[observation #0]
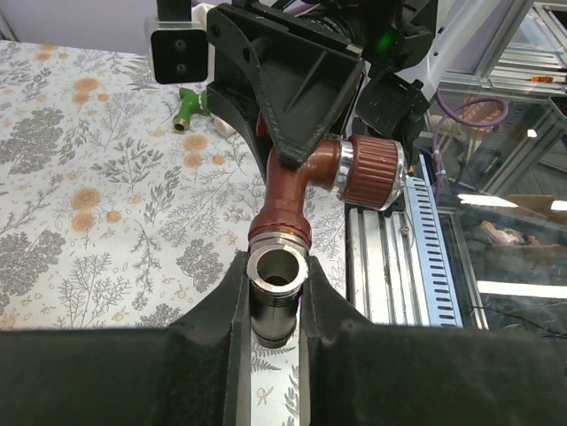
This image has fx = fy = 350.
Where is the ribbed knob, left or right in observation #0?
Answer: Right.
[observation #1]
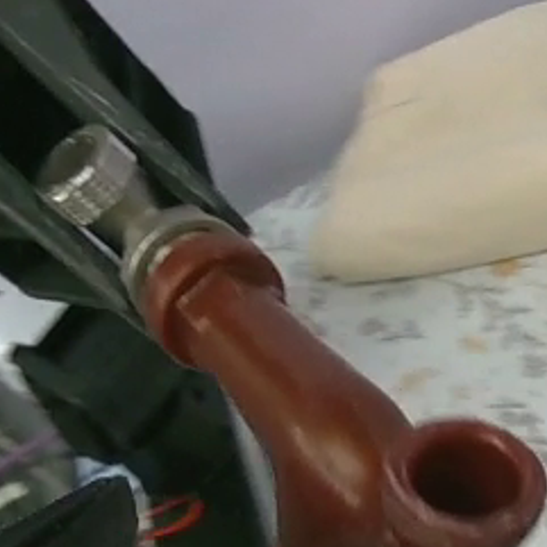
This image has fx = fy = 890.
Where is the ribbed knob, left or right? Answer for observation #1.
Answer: Left.
